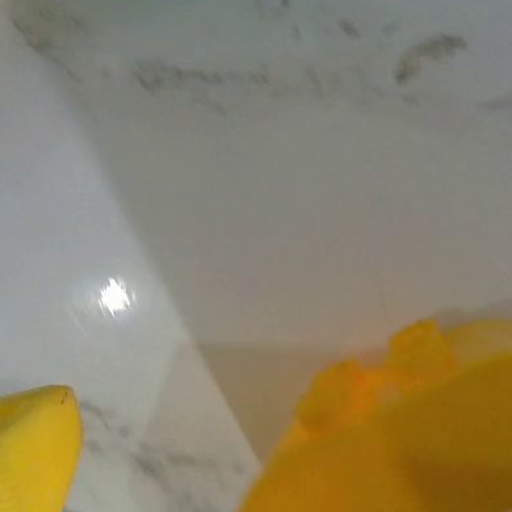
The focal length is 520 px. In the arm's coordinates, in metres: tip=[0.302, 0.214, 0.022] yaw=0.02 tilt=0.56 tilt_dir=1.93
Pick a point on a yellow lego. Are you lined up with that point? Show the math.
Yellow lego: pixel (368, 387)
Spot straight below the gripper: (302, 417)
Gap right in the image ≈ 0.012 m
Gap up in the image ≈ 0.007 m
Image right, in the arm's axes = (cos(yaw), sin(yaw)) = (cos(0.02), sin(0.02)) = (1.000, 0.020)
Image up, in the arm's axes = (-sin(yaw), cos(yaw)) = (-0.020, 1.000)
Move = gap right × image right + gap up × image up = 0.012 × (1.000, 0.020) + 0.007 × (-0.020, 1.000) = (0.012, 0.007) m
Goal = tip + move = (0.302, 0.214) + (0.012, 0.007) = (0.314, 0.221) m
Length of the move = √(0.012² + 0.007²) = 0.014 m
Lined up (within 0.02 m)? 0.014 < 0.02, so yes
